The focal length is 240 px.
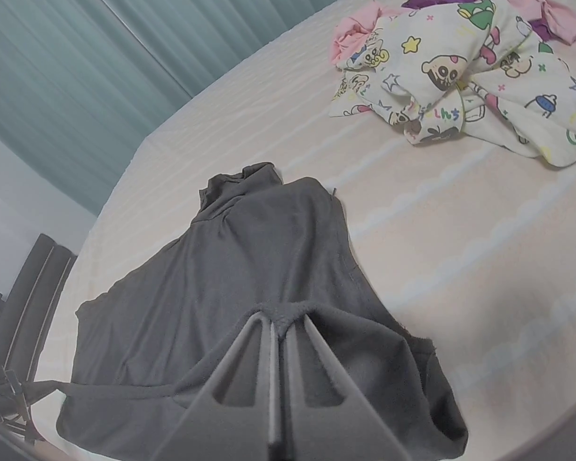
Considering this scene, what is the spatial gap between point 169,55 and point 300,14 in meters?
0.868

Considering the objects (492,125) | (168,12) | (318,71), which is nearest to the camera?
(492,125)

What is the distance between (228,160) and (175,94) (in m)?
1.347

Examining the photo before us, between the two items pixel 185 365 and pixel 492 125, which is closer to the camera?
pixel 492 125

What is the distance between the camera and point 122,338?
12.94 inches

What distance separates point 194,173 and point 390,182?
429 mm

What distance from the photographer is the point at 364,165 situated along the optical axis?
277 mm

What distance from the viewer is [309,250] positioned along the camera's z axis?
24.0cm

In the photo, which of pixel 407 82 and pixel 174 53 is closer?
pixel 407 82

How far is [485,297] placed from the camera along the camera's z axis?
0.152 meters

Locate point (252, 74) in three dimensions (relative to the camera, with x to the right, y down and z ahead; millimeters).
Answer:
(-127, -558, 761)

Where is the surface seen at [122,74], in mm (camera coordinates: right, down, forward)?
(-1108, -997, 1187)

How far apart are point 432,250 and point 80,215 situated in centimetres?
278.4

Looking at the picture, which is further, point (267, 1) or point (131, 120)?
point (131, 120)

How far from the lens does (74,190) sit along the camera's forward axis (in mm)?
1834

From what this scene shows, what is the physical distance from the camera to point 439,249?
0.189m

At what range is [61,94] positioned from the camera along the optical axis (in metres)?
1.166

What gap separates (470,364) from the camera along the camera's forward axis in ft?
0.451

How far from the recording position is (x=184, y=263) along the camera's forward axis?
1.131 ft

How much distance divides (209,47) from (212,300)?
5.028 ft

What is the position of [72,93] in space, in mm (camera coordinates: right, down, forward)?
(-1570, -924, 1185)

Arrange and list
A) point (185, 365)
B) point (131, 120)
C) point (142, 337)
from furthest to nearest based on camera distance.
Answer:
point (131, 120) > point (142, 337) > point (185, 365)

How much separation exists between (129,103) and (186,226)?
1590 mm
